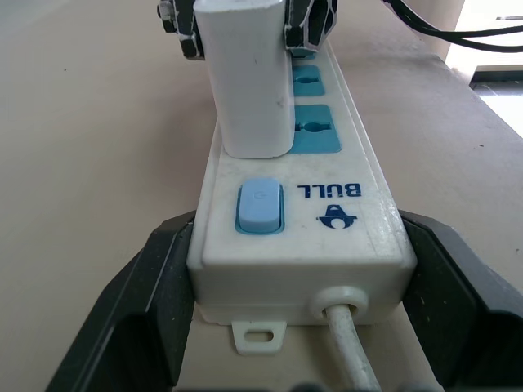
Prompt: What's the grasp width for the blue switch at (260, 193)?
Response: Around 0.012 m

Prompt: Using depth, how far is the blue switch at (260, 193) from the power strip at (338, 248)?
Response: Around 0.026 m

